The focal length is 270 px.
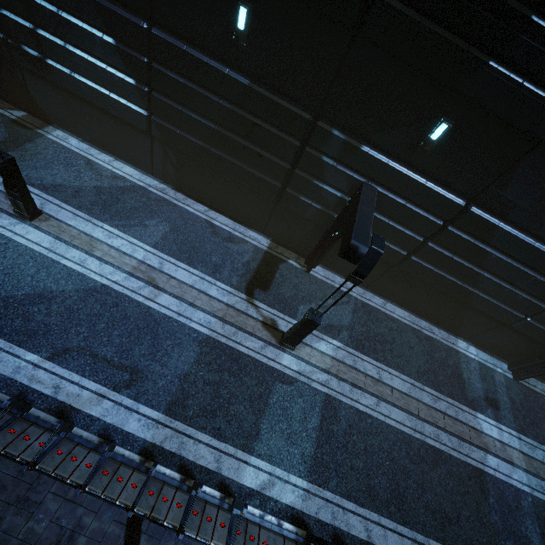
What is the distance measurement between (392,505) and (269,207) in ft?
38.6

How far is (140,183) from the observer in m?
12.8

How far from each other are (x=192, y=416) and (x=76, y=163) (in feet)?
38.9

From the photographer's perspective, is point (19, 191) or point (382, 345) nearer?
point (19, 191)

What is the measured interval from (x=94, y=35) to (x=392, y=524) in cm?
1880

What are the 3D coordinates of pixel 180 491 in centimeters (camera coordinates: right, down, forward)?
(-238, 565, 703)

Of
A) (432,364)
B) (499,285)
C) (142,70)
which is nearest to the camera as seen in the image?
(142,70)

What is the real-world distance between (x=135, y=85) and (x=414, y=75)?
9.44 meters

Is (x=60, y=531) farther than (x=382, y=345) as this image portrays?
No

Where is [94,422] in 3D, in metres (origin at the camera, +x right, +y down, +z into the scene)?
(-4.87, 4.12, 7.47)

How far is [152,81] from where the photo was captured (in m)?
9.76

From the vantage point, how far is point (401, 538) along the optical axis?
841cm

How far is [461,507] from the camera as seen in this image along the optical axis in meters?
9.55

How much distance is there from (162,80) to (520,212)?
13117mm

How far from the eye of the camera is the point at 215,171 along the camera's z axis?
11.9 m

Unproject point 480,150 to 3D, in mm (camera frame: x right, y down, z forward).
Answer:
(6309, -3703, 8258)

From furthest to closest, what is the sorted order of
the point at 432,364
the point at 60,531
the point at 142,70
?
1. the point at 432,364
2. the point at 142,70
3. the point at 60,531

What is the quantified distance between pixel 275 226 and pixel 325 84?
6.03m

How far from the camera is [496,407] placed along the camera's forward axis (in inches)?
494

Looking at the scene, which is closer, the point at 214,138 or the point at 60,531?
the point at 60,531

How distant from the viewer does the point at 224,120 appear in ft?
32.6

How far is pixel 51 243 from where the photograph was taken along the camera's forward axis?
9789 millimetres

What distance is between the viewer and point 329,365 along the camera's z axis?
1083 centimetres
